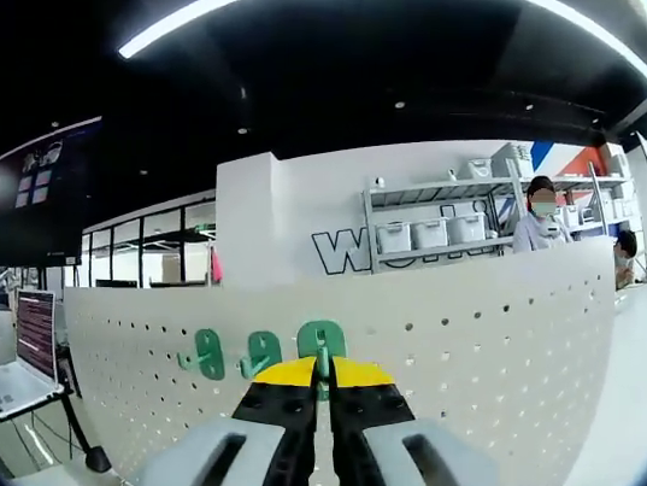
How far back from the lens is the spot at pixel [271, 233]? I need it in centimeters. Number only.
258.8
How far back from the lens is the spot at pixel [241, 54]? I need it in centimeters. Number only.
157.6
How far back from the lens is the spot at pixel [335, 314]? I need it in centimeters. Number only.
16.8
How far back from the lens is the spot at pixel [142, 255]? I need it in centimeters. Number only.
368.9
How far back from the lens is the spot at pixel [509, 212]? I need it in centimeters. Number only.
239.1
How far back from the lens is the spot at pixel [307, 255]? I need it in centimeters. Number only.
273.6
